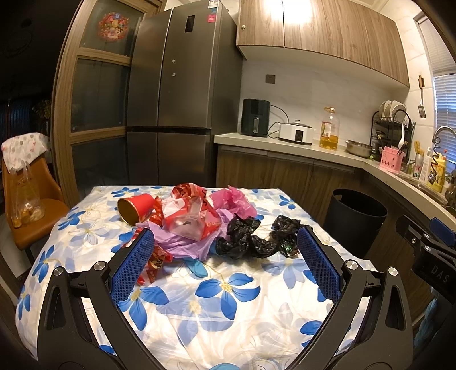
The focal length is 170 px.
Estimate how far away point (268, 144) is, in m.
0.992
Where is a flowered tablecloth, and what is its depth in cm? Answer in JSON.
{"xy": [228, 287], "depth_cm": 24.6}
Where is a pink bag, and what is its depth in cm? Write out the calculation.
Position in the image: (234, 199)
Opposite edges: (210, 194), (254, 207)
Size in pixels = √((254 − 210)² + (207 − 194)²) = 46 px
Real size ≈ 11.4 cm
Distance = focal length × real size / size in pixels = 170 × 11.4 / 46 = 42.1 cm
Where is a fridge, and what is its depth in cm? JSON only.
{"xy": [174, 114], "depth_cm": 98.3}
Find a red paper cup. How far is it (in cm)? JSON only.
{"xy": [135, 211], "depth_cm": 34.4}
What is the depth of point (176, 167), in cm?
109.5
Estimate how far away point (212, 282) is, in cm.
25.2
